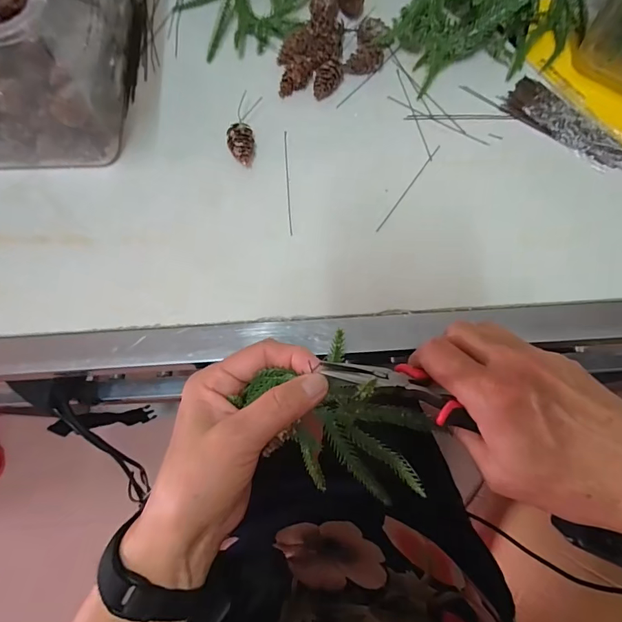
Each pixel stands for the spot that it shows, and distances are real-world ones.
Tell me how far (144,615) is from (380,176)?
0.342 m

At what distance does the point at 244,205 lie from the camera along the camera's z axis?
0.358 meters

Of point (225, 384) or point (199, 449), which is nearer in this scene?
point (199, 449)

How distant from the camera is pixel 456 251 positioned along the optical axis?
33.9 cm

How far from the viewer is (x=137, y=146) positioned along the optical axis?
370 mm

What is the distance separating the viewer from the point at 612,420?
200 mm

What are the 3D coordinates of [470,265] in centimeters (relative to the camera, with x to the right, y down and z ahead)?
(12.8, -3.7, 33.6)

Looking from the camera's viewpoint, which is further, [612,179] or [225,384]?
[612,179]

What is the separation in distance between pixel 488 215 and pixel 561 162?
83 millimetres

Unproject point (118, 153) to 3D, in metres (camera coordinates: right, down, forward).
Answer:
(-0.167, -0.137, 0.364)

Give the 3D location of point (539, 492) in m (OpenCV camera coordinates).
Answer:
(0.110, 0.088, 0.203)

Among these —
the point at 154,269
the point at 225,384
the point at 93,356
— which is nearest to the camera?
the point at 225,384

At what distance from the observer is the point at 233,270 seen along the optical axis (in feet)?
1.131

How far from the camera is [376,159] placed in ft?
1.195

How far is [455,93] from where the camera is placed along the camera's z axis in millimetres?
381

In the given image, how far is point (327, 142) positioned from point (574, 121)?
213mm

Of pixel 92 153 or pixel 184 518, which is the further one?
pixel 92 153

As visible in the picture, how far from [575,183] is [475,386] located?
0.243 metres

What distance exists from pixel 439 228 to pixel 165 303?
23.1 centimetres

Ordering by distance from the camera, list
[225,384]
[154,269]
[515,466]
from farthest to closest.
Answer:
[154,269] → [225,384] → [515,466]

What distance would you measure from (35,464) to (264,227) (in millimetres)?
1067

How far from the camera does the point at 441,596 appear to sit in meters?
0.313

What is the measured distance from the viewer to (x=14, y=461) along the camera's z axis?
1.028 m
